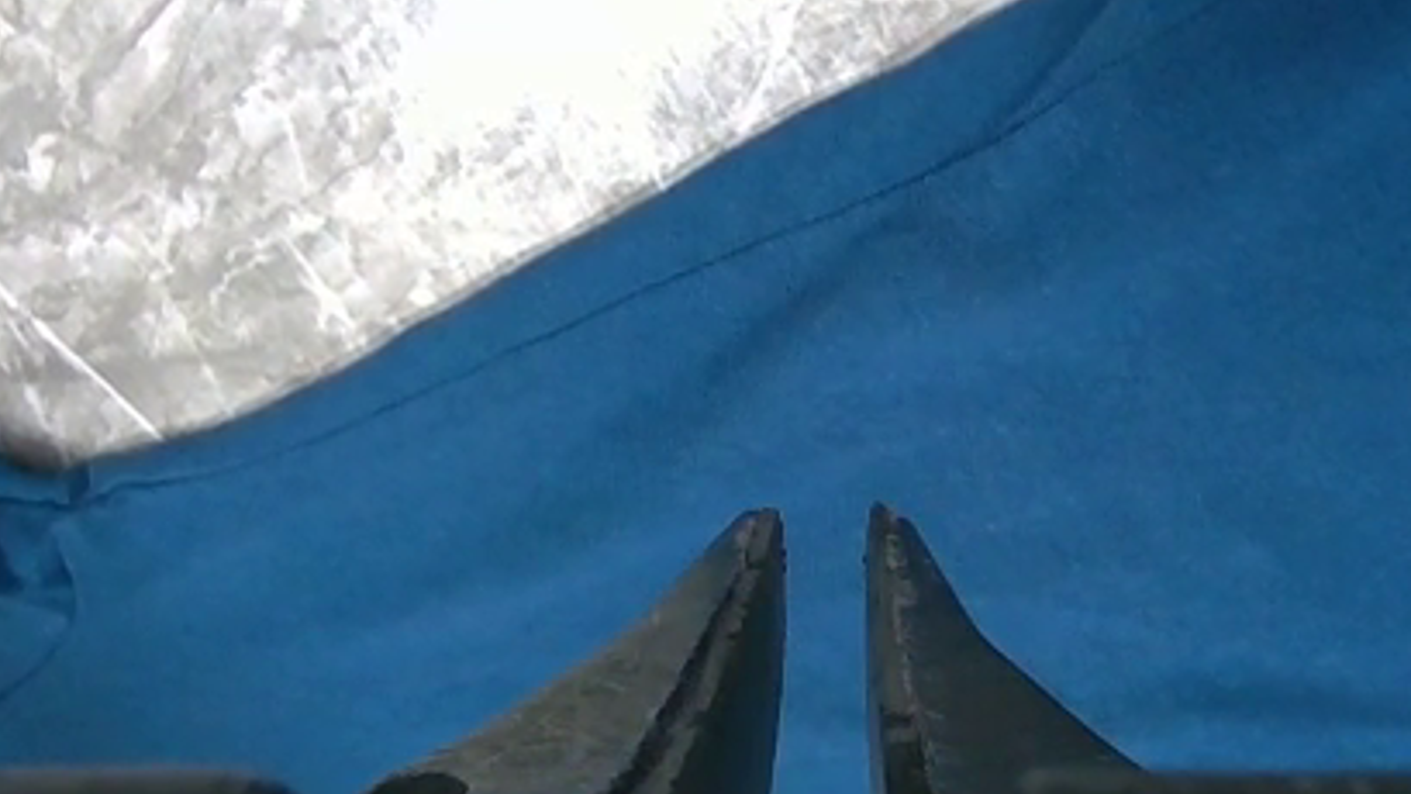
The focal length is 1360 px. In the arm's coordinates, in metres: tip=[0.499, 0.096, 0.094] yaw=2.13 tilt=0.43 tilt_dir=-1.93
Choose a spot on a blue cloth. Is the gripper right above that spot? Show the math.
Blue cloth: at (1374, 322)
Going straight down, the gripper lands at: (970, 254)
Gap right in the picture ~ 0.061 m
Gap up in the picture ~ -0.005 m
Picture right, in the arm's axes = (cos(yaw), sin(yaw)) = (cos(2.13), sin(2.13)) = (-0.531, 0.848)
Picture up, in the arm's axes = (-sin(yaw), cos(yaw)) = (-0.848, -0.531)
Move = gap right * picture right + gap up * picture up = 0.061 * (-0.531, 0.848) + (-0.005) * (-0.848, -0.531) = (-0.028, 0.054) m
Target = tip + move = (0.499, 0.096) + (-0.028, 0.054) = (0.471, 0.150) m
Distance to move = sqrt((-0.028)**2 + 0.054**2) = 0.061 m
Lined up (within 0.02 m)? 0.061 >= 0.02, so no
